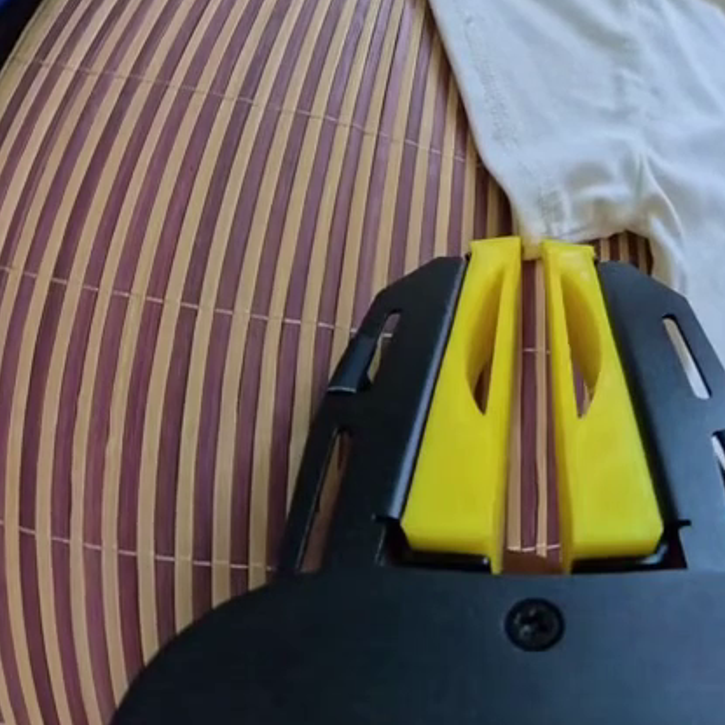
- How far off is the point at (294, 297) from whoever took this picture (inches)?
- 6.8 in
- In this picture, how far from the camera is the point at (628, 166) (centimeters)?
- 19.5 cm
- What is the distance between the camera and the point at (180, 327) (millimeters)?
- 162 mm
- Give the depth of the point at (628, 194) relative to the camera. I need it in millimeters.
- 190 mm
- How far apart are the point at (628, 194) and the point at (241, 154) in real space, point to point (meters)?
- 0.167 m
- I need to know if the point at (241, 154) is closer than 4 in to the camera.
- Nope
